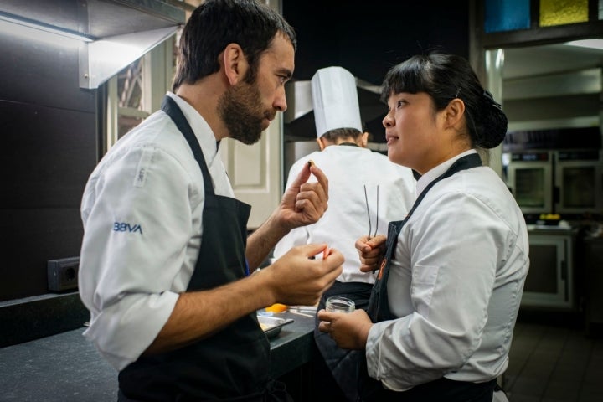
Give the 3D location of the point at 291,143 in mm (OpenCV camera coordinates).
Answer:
(-76, -418, 3596)

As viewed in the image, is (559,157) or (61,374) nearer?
(61,374)

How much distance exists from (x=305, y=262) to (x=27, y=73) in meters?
1.34

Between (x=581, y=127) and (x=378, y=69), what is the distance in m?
4.88

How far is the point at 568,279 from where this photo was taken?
574 cm

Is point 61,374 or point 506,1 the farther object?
point 506,1

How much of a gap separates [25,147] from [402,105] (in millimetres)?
1302

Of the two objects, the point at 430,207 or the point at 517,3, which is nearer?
the point at 430,207

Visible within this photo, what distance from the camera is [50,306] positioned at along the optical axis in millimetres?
1777

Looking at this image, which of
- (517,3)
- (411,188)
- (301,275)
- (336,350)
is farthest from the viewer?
(517,3)

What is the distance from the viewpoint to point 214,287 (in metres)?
1.01

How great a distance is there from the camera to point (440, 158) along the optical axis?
143 cm

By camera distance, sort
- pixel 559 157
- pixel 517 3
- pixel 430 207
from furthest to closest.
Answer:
1. pixel 559 157
2. pixel 517 3
3. pixel 430 207

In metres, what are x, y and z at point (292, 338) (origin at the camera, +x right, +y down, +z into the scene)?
(-0.03, 0.48, 1.73)

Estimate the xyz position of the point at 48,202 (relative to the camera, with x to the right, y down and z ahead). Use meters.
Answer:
(-0.93, 0.00, 1.82)

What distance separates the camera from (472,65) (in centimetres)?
330

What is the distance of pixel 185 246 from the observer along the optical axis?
936mm

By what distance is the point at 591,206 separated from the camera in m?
7.36

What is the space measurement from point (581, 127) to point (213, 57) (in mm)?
7769

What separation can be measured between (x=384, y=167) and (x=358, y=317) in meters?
1.37

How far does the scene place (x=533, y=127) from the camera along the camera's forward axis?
7.88 meters

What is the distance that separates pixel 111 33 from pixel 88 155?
1.57 ft

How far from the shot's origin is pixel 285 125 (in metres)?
3.68
